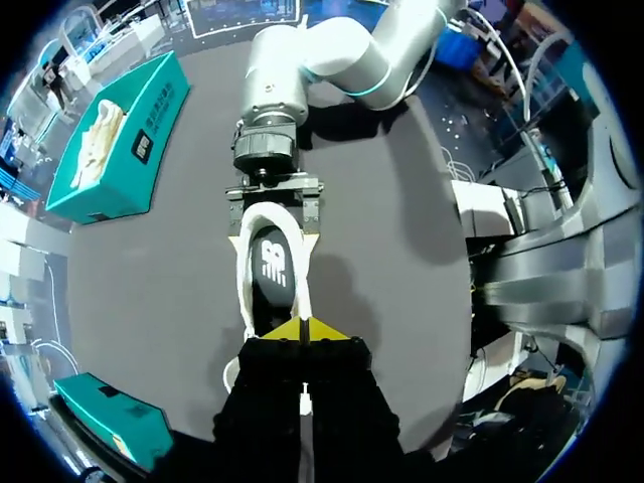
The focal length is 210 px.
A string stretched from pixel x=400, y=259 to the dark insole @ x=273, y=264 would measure 202 mm.
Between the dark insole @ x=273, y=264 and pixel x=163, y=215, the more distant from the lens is pixel x=163, y=215.
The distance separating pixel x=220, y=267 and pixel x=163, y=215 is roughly 159 mm.
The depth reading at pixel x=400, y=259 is 327 mm.
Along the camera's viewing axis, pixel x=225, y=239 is 319 mm out.
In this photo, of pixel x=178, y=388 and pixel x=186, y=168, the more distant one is pixel x=186, y=168.
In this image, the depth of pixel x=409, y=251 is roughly 331 mm.
